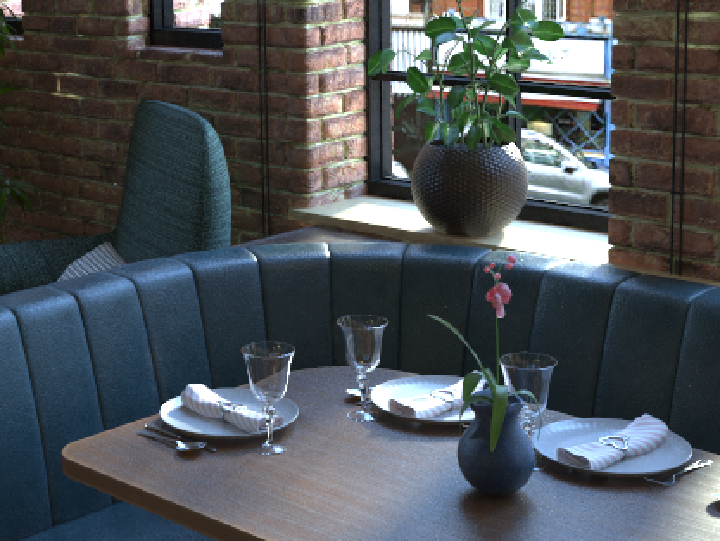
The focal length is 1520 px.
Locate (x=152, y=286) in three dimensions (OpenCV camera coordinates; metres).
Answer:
(-0.47, 0.04, 3.47)

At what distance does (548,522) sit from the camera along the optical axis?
2.58m

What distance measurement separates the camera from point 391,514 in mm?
2596

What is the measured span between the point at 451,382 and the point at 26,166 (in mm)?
2232

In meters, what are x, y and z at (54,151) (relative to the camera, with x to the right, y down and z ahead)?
(-0.98, -0.38, 4.84)

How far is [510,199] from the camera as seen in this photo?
3789 millimetres

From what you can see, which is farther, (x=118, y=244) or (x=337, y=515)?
(x=118, y=244)

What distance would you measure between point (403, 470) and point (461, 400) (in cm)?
34

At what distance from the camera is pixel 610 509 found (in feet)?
8.67

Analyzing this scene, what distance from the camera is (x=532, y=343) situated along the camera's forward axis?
11.5 ft

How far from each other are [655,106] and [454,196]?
0.55m

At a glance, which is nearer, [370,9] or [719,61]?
[719,61]

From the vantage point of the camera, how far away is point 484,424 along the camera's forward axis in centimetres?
264

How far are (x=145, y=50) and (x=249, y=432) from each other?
1851 mm

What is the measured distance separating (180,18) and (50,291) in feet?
4.83

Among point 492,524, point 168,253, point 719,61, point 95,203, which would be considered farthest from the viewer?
point 95,203

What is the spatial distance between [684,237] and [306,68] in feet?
3.71

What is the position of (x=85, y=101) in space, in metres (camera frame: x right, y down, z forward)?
(-0.85, -0.53, 4.69)

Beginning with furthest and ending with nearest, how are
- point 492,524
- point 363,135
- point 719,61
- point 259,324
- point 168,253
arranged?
point 363,135 → point 168,253 → point 259,324 → point 719,61 → point 492,524

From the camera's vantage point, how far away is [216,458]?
2.82 m

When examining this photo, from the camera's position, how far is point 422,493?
8.81 feet

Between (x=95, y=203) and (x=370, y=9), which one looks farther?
(x=95, y=203)

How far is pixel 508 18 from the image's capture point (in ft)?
12.9
